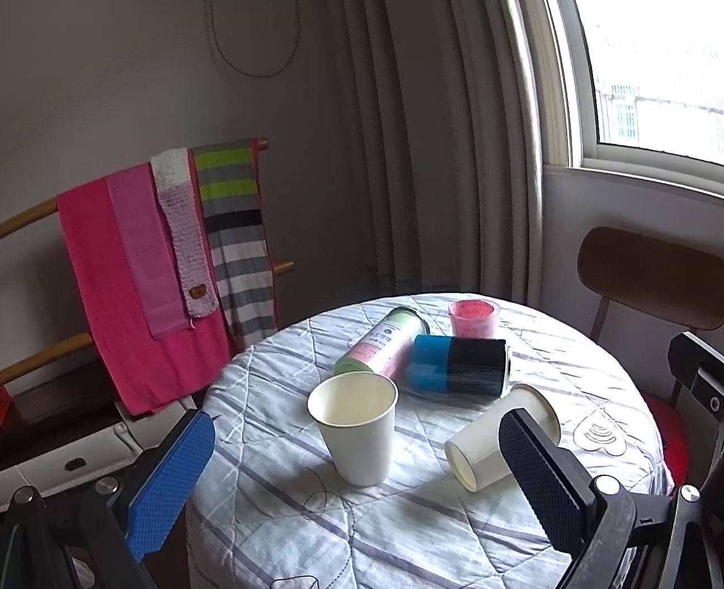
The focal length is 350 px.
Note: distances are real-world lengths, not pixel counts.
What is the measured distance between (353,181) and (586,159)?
1054 millimetres

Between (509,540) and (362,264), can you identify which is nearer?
(509,540)

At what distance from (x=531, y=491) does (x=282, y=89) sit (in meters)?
1.662

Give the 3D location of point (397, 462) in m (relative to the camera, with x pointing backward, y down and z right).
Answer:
(-0.302, 0.160, 0.035)

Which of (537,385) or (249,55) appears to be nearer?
(537,385)

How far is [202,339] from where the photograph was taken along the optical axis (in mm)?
1098

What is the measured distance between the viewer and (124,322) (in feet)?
3.066

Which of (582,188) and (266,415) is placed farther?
(582,188)

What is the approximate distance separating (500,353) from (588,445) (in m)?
0.144

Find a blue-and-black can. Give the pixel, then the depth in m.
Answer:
[460,365], 0.363 m

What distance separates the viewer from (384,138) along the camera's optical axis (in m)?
1.209

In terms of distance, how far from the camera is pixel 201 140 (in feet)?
3.986

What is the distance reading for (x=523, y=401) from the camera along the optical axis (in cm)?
26.2

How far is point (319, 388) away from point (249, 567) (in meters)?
0.170

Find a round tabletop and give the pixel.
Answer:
(418,560)

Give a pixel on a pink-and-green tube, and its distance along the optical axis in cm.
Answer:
(385,344), 39.4 cm

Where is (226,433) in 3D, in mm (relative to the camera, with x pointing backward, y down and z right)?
(-358, 160, -158)

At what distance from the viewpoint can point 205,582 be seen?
198 millimetres

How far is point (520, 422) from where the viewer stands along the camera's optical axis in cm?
9.5

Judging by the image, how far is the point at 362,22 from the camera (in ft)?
3.521
